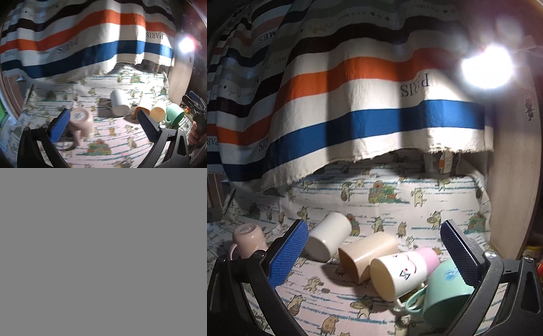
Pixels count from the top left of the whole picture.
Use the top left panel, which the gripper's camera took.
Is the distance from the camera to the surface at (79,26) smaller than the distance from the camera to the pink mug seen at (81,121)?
No
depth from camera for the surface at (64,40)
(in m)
Around 0.286 m
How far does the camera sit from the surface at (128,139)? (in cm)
Around 22.7 cm
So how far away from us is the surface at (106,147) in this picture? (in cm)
Around 20.1 cm
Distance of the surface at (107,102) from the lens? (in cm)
Around 42.2 cm
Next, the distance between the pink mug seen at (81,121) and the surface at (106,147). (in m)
Around 0.125 m
